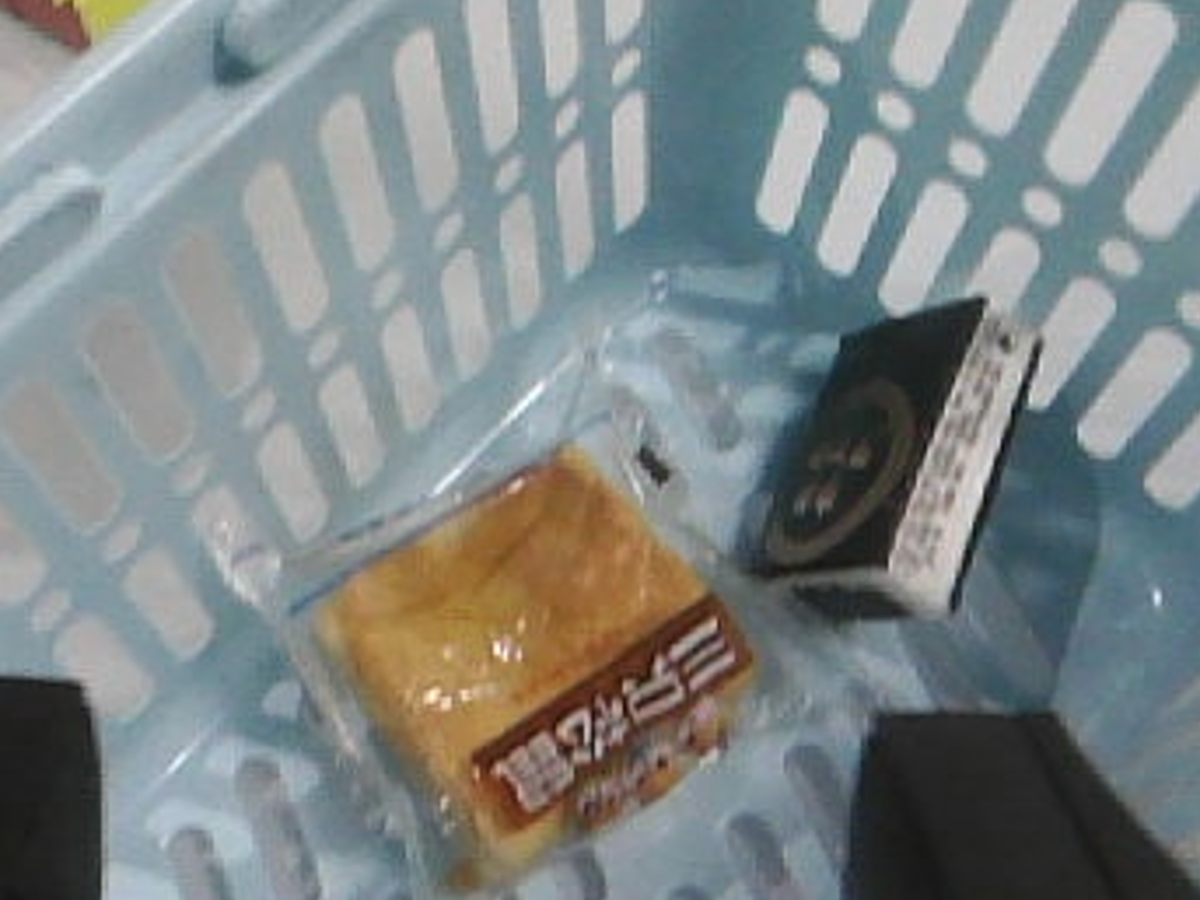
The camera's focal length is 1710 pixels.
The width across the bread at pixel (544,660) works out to seven centimetres.
